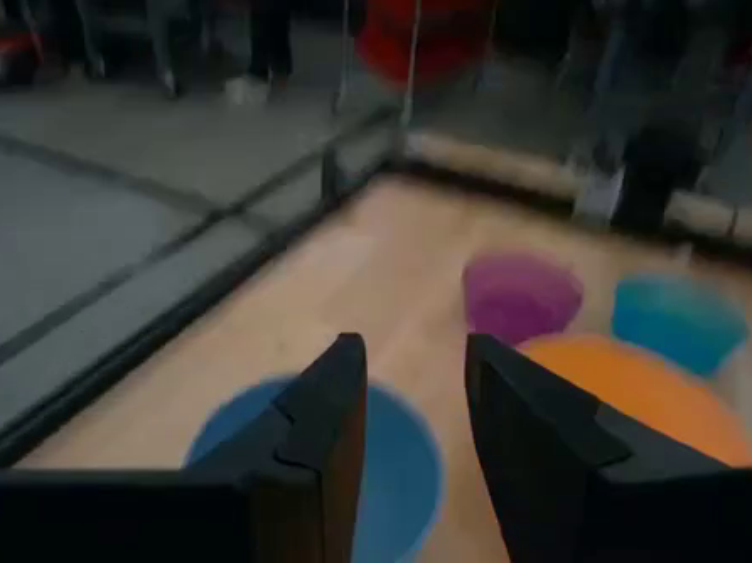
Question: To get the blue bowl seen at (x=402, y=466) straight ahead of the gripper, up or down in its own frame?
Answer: down

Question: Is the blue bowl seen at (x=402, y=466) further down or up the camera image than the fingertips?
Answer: down

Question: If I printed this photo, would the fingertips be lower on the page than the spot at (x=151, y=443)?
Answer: no

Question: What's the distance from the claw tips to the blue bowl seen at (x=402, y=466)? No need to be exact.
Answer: roughly 273 mm

